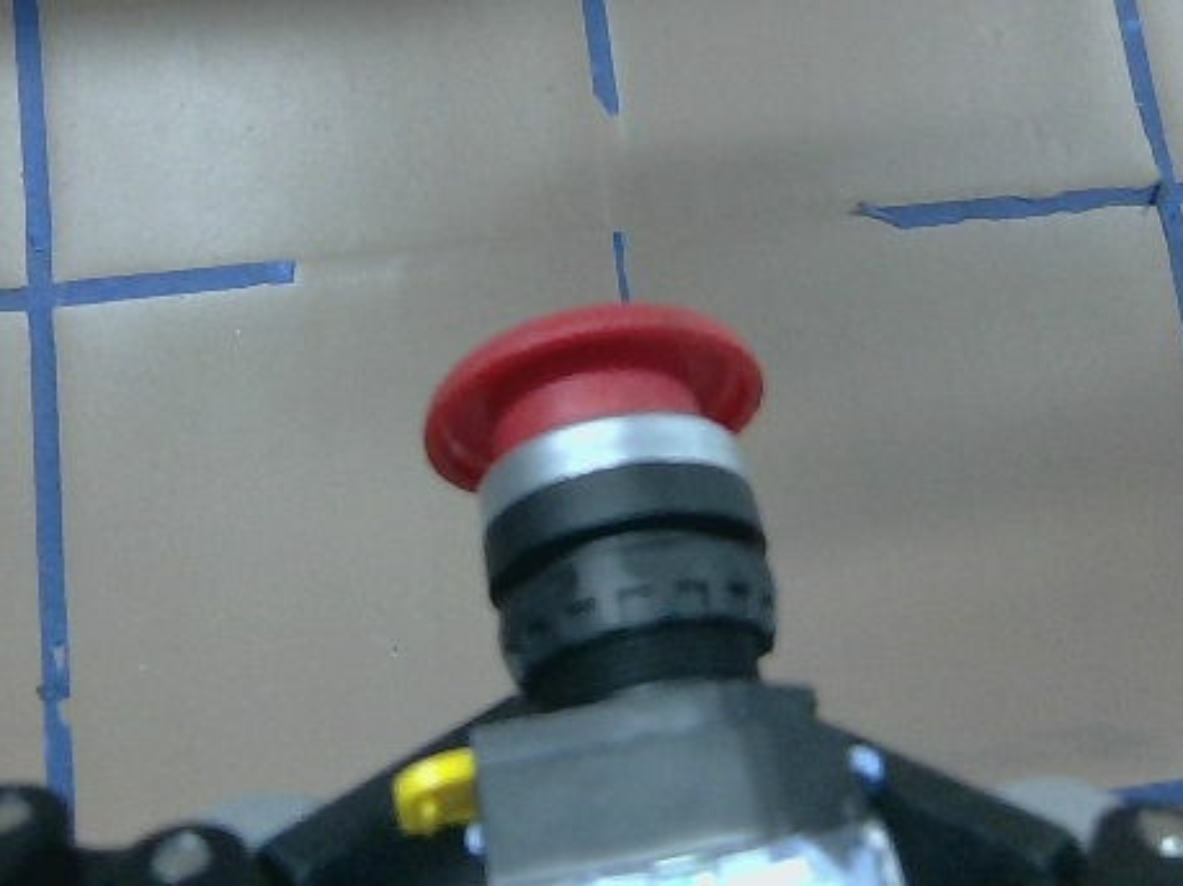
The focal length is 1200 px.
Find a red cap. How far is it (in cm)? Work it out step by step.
Location: (586, 364)
Edge pixels: (427, 420), (747, 348)
Size in pixels = sqrt((747 - 427)^2 + (420 - 348)^2) = 328 px
Real size ≈ 3.9 cm
Distance from the camera = focal length * real size / size in pixels = 1200 * 3.9 / 328 = 14.3 cm
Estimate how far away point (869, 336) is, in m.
0.500
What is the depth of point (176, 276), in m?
0.488
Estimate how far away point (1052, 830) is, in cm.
10.4
